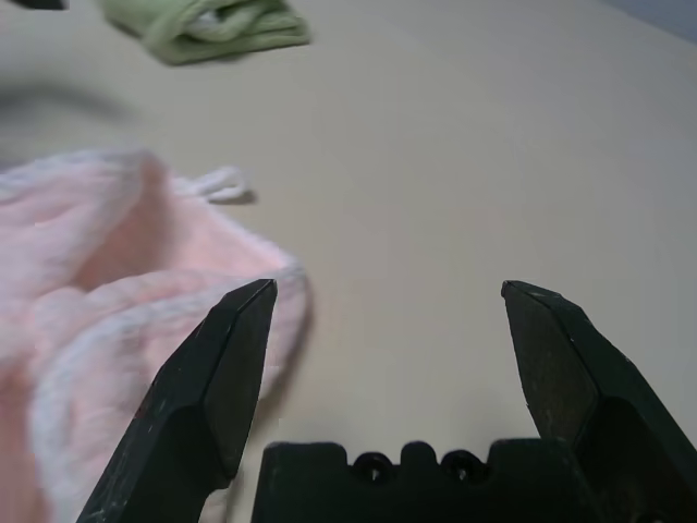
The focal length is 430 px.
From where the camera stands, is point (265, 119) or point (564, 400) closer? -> point (564, 400)
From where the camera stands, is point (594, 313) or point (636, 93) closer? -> point (594, 313)
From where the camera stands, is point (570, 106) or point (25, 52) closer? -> point (25, 52)
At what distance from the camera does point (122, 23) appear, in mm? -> around 397mm
